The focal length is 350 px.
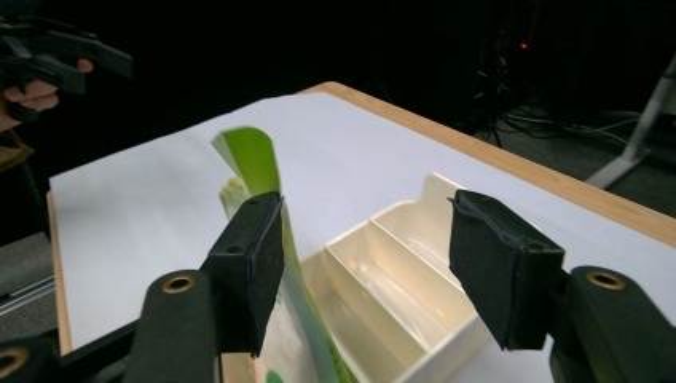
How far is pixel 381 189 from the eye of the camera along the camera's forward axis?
0.45m

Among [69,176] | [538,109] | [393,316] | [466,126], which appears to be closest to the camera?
[393,316]

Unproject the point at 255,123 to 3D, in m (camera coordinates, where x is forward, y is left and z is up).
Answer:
(0.638, 0.149, 0.127)

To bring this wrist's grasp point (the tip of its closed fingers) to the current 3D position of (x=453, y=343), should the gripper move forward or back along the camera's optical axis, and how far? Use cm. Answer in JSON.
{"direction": "forward", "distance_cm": 9.1}

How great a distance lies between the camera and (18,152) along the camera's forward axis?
0.42m

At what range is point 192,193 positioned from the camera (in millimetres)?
486

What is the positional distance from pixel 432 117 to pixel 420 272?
1.71 metres

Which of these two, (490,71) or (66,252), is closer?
(66,252)

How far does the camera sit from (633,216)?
39.4 centimetres

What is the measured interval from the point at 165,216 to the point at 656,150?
1925 millimetres

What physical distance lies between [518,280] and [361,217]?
34.6 centimetres

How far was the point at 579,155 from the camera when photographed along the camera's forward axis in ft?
5.29

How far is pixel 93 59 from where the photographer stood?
39.1 cm

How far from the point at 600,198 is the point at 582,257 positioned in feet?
0.43

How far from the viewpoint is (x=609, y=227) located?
0.36 meters

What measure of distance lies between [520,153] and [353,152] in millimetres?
1426

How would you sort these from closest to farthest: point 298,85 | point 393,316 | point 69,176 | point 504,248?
point 504,248
point 393,316
point 69,176
point 298,85

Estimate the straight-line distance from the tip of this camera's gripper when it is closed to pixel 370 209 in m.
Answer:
0.31

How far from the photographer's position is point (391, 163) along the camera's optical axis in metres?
0.50

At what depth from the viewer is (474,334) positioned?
227mm

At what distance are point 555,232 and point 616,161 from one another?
58.63 inches

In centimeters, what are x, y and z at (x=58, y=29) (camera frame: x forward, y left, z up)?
(38.4, 31.1, 18.2)

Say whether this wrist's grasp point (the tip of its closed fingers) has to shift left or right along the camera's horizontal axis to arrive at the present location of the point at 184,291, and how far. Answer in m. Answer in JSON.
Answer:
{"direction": "left", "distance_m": 0.036}

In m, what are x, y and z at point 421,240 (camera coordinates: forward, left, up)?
(0.360, -0.088, -0.049)

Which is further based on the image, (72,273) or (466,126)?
(466,126)

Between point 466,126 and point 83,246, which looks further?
point 466,126

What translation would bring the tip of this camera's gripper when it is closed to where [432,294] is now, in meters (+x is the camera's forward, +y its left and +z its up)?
(0.170, -0.070, -0.075)
